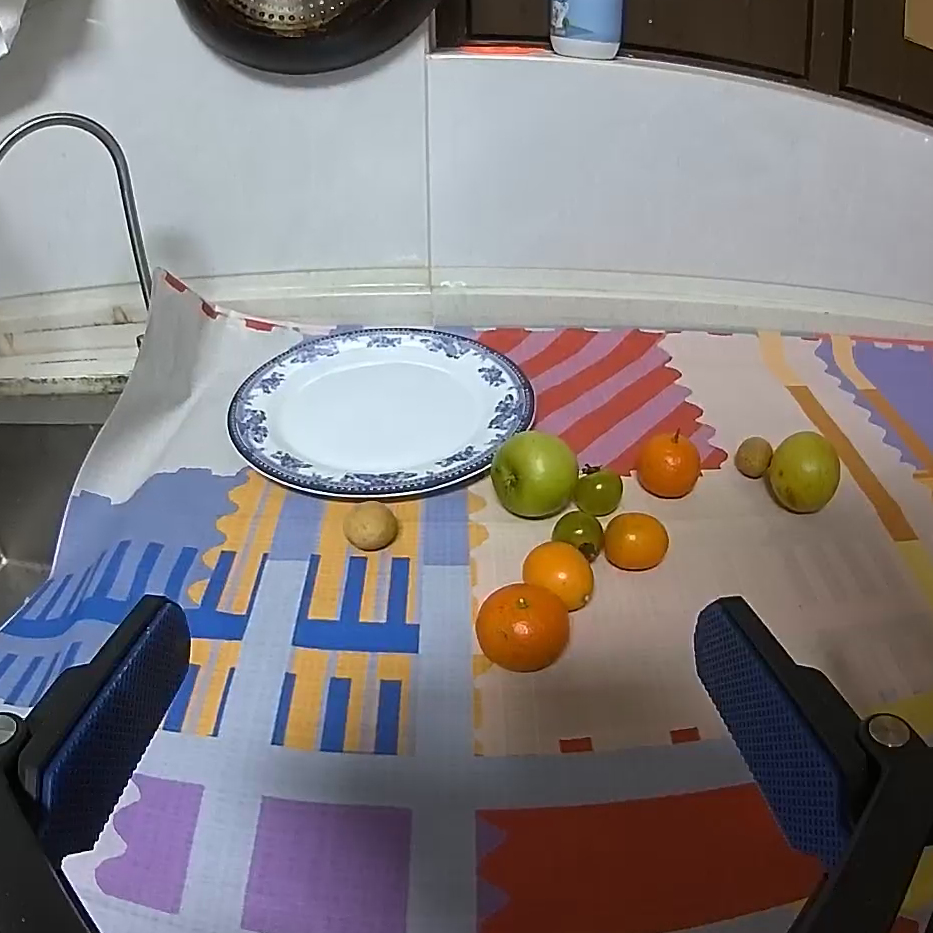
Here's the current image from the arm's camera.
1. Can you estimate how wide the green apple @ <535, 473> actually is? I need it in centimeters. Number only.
4.9
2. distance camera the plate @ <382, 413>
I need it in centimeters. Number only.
44.3
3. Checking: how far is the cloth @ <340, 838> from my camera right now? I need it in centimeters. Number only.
19.9
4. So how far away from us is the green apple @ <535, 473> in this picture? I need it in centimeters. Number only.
33.1
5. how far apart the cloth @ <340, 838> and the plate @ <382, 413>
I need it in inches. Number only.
11.7
